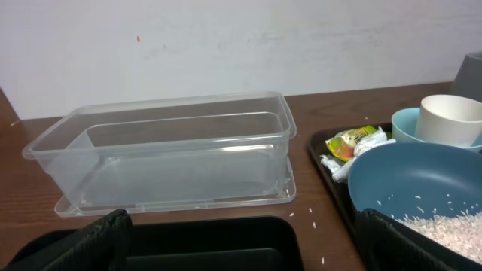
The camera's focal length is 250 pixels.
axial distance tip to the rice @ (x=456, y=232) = 11 cm
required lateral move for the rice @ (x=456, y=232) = right
